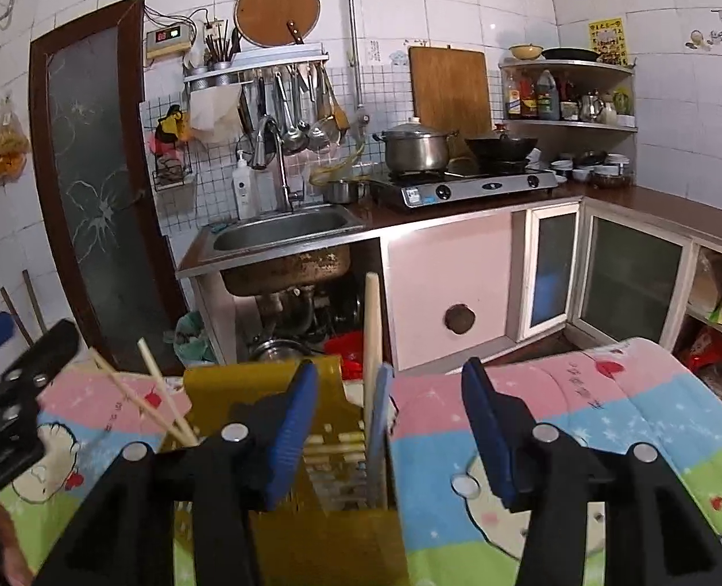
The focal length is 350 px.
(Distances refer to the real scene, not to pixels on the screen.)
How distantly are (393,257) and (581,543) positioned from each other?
111.0 cm

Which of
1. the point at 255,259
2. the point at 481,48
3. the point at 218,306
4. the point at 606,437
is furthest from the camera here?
the point at 481,48

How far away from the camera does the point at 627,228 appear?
41.58 inches

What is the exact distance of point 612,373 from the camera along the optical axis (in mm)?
333

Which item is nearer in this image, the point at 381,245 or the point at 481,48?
the point at 381,245

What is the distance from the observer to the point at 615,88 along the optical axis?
126.7 centimetres

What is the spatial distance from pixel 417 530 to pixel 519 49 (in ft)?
6.381

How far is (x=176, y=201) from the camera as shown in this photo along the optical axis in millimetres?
1334

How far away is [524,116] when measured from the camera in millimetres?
1536

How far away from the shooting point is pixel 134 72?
1.047m

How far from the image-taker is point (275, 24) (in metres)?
1.135

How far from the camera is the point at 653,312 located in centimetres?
101.4

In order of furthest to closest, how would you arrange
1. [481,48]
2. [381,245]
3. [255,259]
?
[481,48] > [381,245] > [255,259]

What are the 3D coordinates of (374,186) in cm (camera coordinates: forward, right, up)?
(136.2, 5.2, 42.3)

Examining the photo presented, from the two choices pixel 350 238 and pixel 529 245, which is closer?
pixel 350 238

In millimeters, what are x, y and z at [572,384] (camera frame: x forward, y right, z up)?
(335, 234, -107)

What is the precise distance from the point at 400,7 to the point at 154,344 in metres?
2.018

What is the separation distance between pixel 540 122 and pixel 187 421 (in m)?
1.848

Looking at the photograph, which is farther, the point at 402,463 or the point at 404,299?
the point at 404,299

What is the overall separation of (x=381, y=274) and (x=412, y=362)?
43.5cm

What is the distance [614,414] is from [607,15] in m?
2.103

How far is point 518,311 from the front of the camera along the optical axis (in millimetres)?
1391

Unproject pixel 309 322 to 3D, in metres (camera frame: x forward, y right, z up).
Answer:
(1.420, -0.209, -0.119)
